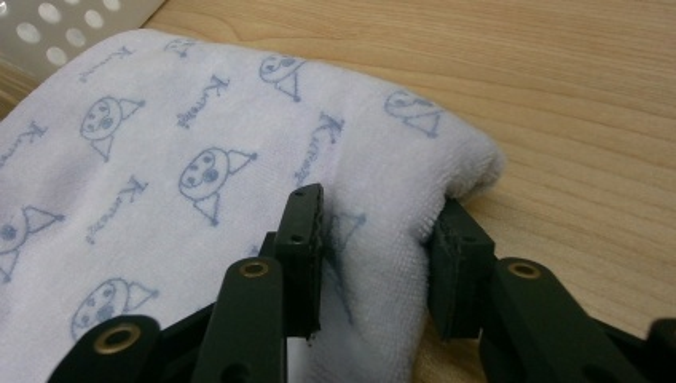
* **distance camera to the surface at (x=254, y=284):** 2.4 inches
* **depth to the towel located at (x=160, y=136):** 4.6 inches
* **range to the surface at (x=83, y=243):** 4.6 inches
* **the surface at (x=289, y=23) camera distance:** 7.2 inches
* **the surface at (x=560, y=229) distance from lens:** 4.1 inches
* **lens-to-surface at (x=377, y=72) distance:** 5.9 inches
